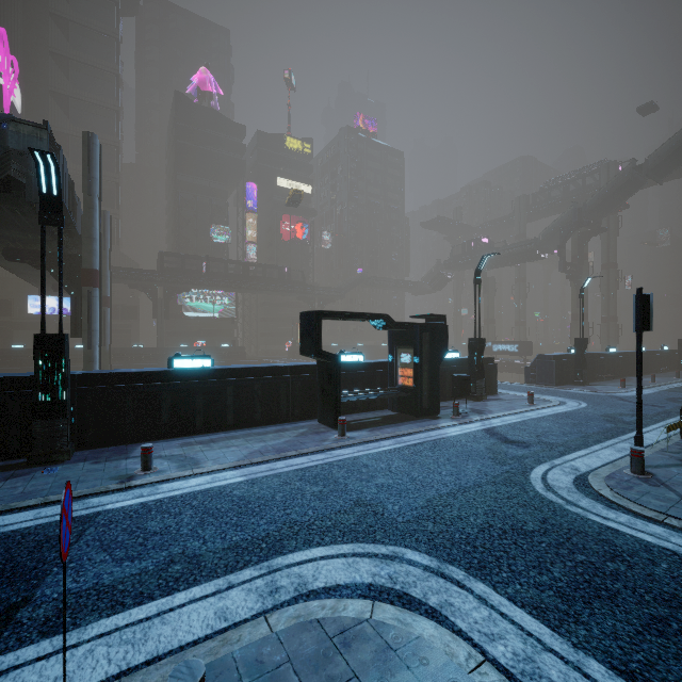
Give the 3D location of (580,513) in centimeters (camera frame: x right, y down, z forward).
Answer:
(398, 287, 568)

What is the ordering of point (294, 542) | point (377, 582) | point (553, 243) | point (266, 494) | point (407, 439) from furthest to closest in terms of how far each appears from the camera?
1. point (553, 243)
2. point (407, 439)
3. point (266, 494)
4. point (294, 542)
5. point (377, 582)

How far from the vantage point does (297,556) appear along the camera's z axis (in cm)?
453

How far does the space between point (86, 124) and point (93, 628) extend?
74.9 meters

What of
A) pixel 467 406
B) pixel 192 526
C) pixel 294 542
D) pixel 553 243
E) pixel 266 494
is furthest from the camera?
pixel 553 243

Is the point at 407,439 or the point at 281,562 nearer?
the point at 281,562

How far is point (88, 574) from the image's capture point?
4.18 meters

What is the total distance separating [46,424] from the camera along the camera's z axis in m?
7.89

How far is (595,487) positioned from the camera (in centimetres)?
661

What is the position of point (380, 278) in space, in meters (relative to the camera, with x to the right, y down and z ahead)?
(7.94, -12.39, 67.75)

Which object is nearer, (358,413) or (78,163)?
(358,413)

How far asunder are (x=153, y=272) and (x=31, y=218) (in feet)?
115

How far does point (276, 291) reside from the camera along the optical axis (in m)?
56.7

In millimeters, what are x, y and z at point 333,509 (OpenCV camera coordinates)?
(-136, 2867, 5789)

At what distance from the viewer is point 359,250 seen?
7825 centimetres

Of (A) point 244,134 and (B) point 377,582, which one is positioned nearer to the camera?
(B) point 377,582

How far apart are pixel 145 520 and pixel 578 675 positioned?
5.74 metres

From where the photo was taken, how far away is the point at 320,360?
38.1 ft

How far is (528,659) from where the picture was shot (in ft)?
10.1

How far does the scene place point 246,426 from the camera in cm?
1120

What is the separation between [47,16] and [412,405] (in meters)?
80.7

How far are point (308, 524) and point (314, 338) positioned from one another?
19.7 ft

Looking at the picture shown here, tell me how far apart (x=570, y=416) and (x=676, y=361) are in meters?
31.9
